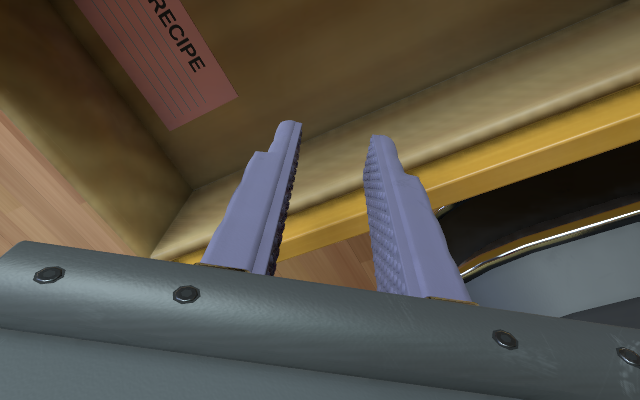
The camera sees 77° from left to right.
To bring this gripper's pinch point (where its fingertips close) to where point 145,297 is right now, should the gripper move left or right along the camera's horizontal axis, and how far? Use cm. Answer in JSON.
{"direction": "left", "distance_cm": 3.7}

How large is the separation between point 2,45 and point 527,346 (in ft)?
1.110

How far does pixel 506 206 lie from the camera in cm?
32.2

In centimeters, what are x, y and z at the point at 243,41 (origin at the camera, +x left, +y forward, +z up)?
(6.1, 32.0, 12.5)

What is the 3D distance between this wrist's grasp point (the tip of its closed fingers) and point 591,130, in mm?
133

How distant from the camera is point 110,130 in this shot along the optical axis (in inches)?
12.91

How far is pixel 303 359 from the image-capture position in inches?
2.51

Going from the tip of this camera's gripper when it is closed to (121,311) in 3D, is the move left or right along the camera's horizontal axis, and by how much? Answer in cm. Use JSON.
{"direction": "left", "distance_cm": 4.0}

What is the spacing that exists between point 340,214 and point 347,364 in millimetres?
194

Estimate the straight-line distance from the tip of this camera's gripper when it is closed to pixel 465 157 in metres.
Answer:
0.087

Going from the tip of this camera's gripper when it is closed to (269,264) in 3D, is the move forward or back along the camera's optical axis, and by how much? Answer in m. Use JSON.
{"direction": "back", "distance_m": 0.102}

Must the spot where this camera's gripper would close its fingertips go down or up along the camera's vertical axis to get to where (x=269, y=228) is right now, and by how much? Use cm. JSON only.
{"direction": "down", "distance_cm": 3.3}

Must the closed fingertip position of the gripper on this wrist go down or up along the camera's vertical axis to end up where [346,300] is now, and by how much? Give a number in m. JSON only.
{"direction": "down", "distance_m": 0.045}

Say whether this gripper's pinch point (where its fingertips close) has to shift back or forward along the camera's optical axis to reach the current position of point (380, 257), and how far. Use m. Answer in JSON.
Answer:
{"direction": "back", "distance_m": 0.069}

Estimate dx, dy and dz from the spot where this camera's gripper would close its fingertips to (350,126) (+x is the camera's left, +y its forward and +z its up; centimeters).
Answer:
(-1.9, 13.4, 3.7)

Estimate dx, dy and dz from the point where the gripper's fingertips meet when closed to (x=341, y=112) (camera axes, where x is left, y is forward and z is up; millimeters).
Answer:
(-11, 138, 49)

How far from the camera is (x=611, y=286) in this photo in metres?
0.238

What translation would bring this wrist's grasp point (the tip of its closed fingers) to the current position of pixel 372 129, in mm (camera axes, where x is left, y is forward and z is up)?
(-34, 107, 29)

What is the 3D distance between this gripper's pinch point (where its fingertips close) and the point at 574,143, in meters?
0.126

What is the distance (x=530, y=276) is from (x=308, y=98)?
214mm
